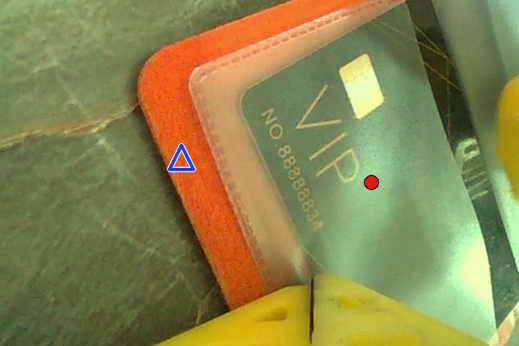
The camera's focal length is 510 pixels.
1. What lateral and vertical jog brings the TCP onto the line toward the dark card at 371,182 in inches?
Right: 0.4 in and up: 0.7 in
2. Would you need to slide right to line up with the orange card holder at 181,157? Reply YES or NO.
NO
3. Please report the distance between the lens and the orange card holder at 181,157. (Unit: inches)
3.1 in
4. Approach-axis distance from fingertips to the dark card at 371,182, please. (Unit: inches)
0.6 in
